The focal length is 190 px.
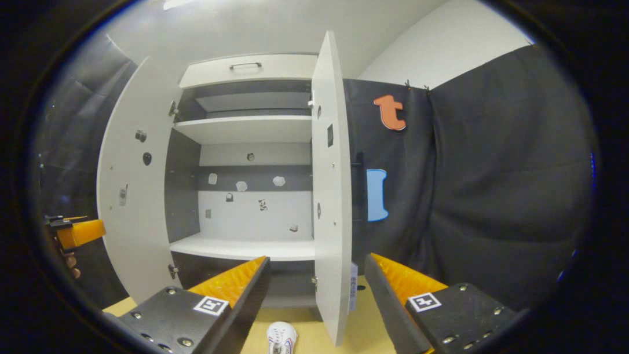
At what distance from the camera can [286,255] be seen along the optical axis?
484 millimetres

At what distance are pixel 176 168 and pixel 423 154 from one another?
1247 mm

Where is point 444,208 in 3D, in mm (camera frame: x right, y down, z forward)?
(776, 212, 898)

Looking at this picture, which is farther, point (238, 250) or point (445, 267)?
point (445, 267)

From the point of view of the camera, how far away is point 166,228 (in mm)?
436

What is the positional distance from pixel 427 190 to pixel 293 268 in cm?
91.4

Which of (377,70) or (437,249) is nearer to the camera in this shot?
(437,249)

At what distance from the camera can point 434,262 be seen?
880 millimetres

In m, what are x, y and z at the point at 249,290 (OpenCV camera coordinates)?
(-0.040, 0.077, 0.087)

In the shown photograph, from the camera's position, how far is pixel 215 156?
0.737 metres

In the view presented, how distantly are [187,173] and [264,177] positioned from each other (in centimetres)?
32.8

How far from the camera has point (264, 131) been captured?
0.636m

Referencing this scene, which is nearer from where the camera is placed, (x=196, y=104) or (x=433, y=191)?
(x=196, y=104)

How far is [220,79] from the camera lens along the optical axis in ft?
1.646

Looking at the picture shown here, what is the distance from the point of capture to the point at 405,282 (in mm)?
91

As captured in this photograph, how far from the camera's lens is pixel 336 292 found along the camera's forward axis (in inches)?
9.31

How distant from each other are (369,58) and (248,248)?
261.5cm

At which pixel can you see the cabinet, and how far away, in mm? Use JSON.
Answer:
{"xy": [245, 124], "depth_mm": 555}
